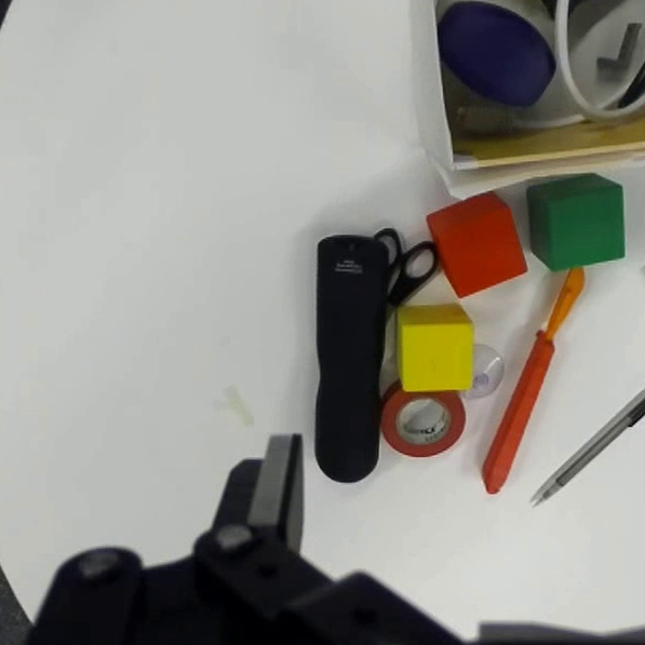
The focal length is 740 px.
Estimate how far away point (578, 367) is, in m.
0.577
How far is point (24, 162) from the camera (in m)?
0.492
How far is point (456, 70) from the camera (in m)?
0.421
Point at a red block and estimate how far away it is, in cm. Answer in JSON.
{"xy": [474, 224], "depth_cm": 47.6}
